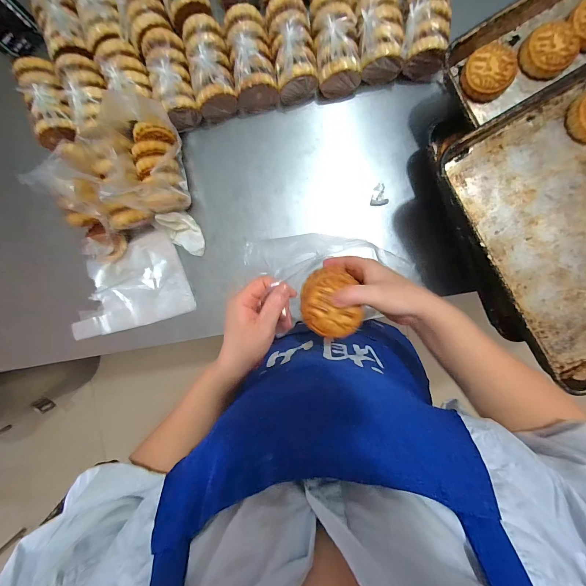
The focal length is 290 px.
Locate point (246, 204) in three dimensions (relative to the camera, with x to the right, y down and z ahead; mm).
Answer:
(-95, -183, 594)

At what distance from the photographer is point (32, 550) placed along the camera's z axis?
24.7 cm

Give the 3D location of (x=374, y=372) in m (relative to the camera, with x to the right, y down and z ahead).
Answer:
(0.096, 0.094, 0.338)

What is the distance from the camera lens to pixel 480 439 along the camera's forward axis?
21.5 cm

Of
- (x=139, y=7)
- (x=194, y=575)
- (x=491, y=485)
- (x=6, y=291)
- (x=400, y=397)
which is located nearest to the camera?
(x=194, y=575)

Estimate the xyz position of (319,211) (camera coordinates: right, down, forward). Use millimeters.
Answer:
(54, -169, 595)

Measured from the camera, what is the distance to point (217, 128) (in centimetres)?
60.2

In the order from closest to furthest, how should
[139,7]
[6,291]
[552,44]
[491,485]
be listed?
[491,485] → [552,44] → [139,7] → [6,291]

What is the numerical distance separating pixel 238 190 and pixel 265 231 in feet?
0.339

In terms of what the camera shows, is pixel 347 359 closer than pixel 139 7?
Yes

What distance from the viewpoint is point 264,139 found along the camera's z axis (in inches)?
22.65

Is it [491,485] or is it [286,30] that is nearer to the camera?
[491,485]

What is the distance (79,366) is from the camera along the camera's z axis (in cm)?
138.4

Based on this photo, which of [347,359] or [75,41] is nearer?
[347,359]

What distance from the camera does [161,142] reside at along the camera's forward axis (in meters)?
0.532

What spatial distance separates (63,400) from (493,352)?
5.875 feet

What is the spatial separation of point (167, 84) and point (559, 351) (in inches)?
31.11

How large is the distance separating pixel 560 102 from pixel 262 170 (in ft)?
1.606

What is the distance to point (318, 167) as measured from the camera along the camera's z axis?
0.583 m

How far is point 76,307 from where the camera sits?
49.54 inches

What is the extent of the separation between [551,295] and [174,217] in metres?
0.666

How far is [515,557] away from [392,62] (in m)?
0.666

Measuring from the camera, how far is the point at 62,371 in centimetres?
130.9
